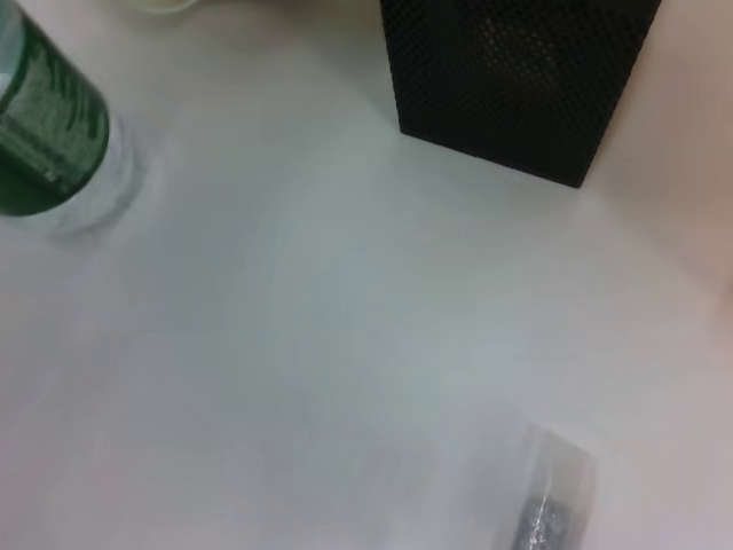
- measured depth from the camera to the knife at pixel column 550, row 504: 0.23 m
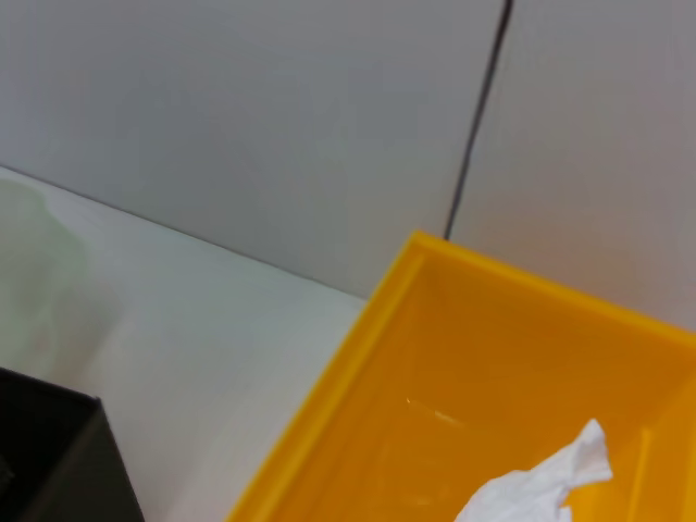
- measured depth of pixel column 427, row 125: 0.33 m
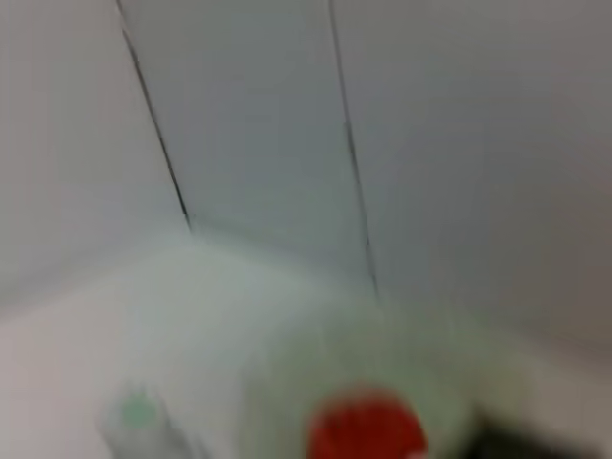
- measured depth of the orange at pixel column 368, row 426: 0.41 m
